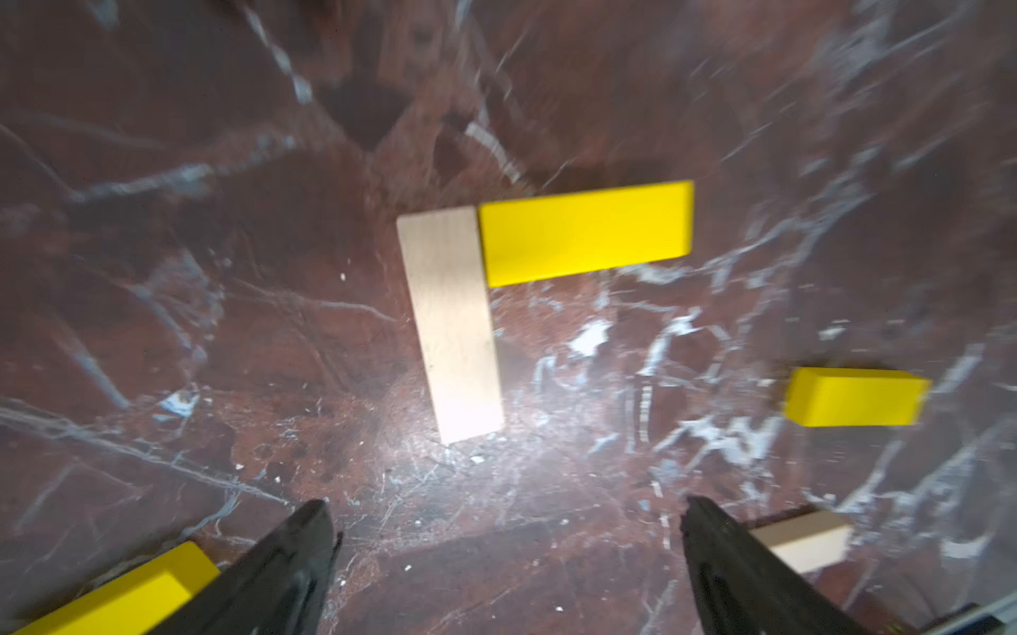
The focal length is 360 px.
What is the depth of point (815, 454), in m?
0.24
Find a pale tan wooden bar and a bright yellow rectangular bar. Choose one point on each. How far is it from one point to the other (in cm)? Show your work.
Pale tan wooden bar: at (454, 324), depth ~ 14.1 cm
Bright yellow rectangular bar: at (586, 234), depth ~ 14.5 cm
Difference in the image plane ~ 6.3 cm
Depth difference = 14.5 - 14.1 = 0.4 cm
Straight-line distance = sqrt(difference in the image plane**2 + depth difference**2) = sqrt(6.3**2 + 0.4**2) = 6.3 cm
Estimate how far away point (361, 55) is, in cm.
12.6
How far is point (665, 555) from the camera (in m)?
0.22
